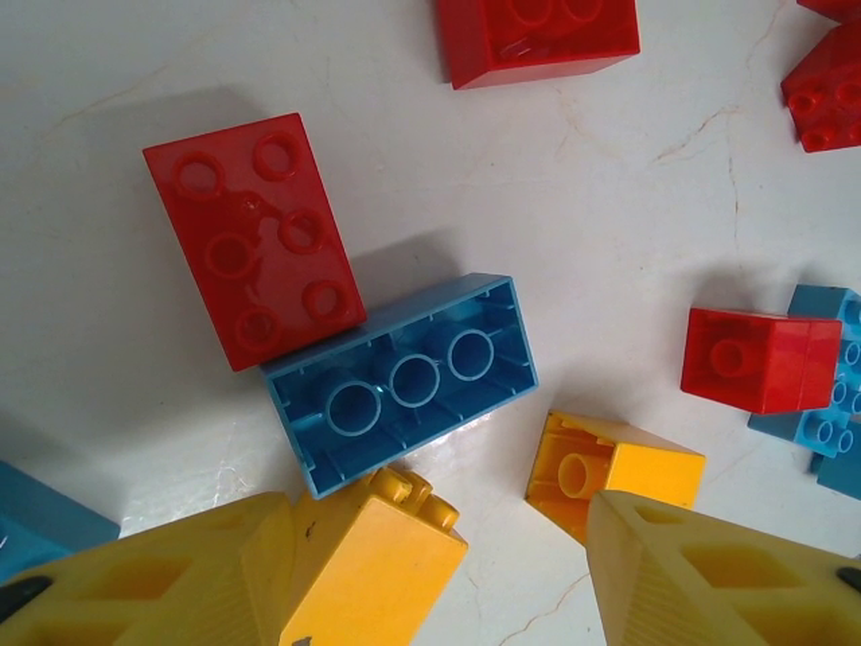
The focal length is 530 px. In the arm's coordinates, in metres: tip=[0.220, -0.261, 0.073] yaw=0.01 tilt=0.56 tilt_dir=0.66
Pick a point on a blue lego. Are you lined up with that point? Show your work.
Blue lego: pixel (435, 360)
Going straight down, the gripper lands at: (375, 457)
Offset right in the image ≈ 0.017 m
Offset up in the image ≈ 0.021 m
Image right, in the arm's axes = (cos(yaw), sin(yaw)) = (cos(0.01), sin(0.01)) = (1.000, 0.010)
Image up, in the arm's axes = (-sin(yaw), cos(yaw)) = (-0.010, 1.000)
Move = offset right × image right + offset up × image up = 0.017 × (1.000, 0.010) + 0.021 × (-0.010, 1.000) = (0.017, 0.021) m
Target = tip + move = (0.220, -0.261) + (0.017, 0.021) = (0.237, -0.240) m
Distance to move = √(0.017² + 0.021²) = 0.027 m
Lined up (within 0.02 m)? 0.027 ≥ 0.02, so no
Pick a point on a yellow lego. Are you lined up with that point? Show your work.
Yellow lego: pixel (587, 456)
Going straight down, the gripper lands at: (375, 457)
Offset right in the image ≈ 0.068 m
Offset up in the image ≈ -0.014 m
Image right, in the arm's axes = (cos(yaw), sin(yaw)) = (cos(0.01), sin(0.01)) = (1.000, 0.010)
Image up, in the arm's axes = (-sin(yaw), cos(yaw)) = (-0.010, 1.000)
Move = offset right × image right + offset up × image up = 0.068 × (1.000, 0.010) + (-0.014) × (-0.010, 1.000) = (0.068, -0.013) m
Target = tip + move = (0.220, -0.261) + (0.068, -0.013) = (0.288, -0.274) m
Distance to move = √(0.068² + (-0.013)²) = 0.069 m
Lined up (within 0.02 m)? 0.069 ≥ 0.02, so no
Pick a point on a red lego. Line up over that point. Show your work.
Red lego: pixel (244, 194)
Going straight down, the gripper lands at: (375, 457)
Offset right in the image ≈ -0.025 m
Offset up in the image ≈ 0.059 m
Image right, in the arm's axes = (cos(yaw), sin(yaw)) = (cos(0.01), sin(0.01)) = (1.000, 0.010)
Image up, in the arm's axes = (-sin(yaw), cos(yaw)) = (-0.010, 1.000)
Move = offset right × image right + offset up × image up = -0.025 × (1.000, 0.010) + 0.059 × (-0.010, 1.000) = (-0.026, 0.059) m
Target = tip + move = (0.220, -0.261) + (-0.026, 0.059) = (0.194, -0.202) m
Distance to move = √((-0.026)² + 0.059²) = 0.064 m
Lined up already (within 0.02 m)? 0.064 ≥ 0.02, so no
